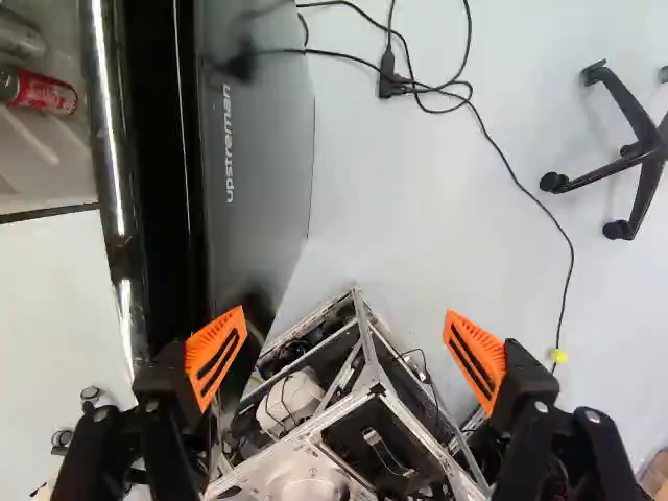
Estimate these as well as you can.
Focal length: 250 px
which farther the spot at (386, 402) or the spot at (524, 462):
The spot at (386, 402)
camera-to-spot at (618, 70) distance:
82.3 cm
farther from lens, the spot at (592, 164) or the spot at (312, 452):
The spot at (592, 164)
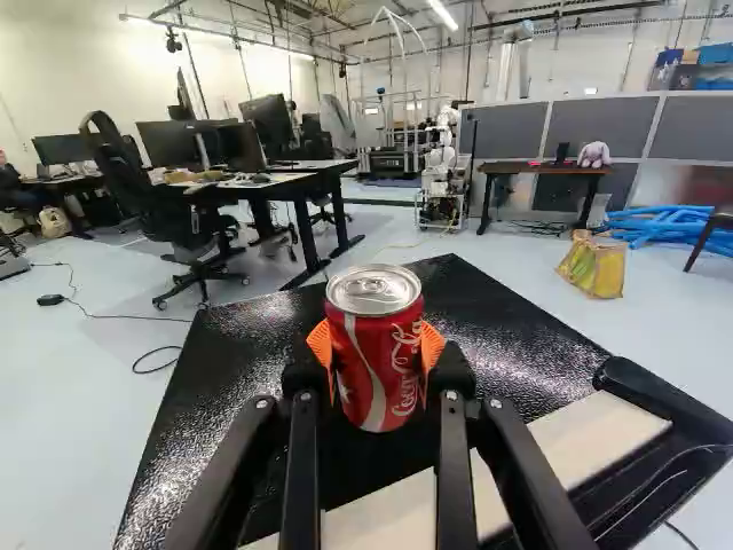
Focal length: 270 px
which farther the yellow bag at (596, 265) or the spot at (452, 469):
The yellow bag at (596, 265)
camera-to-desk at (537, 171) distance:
244.1 cm
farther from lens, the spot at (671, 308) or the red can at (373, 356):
The spot at (671, 308)
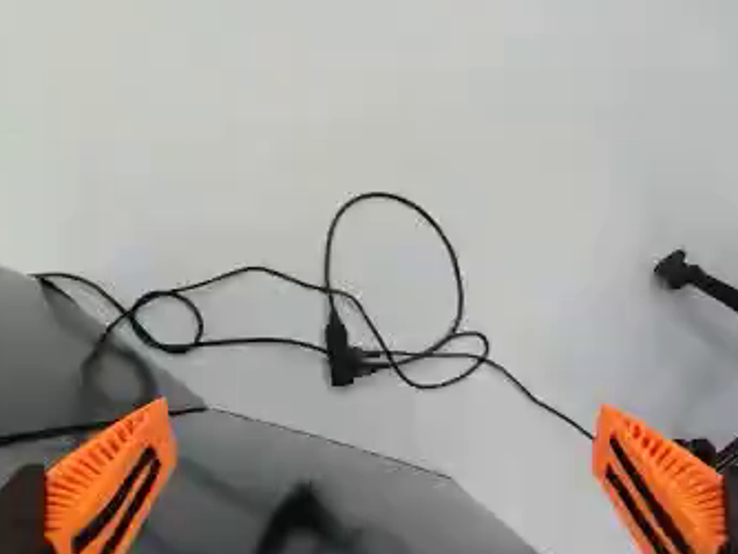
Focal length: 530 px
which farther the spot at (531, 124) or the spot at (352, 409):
The spot at (531, 124)
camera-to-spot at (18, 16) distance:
112.2 cm
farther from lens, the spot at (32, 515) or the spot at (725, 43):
The spot at (725, 43)
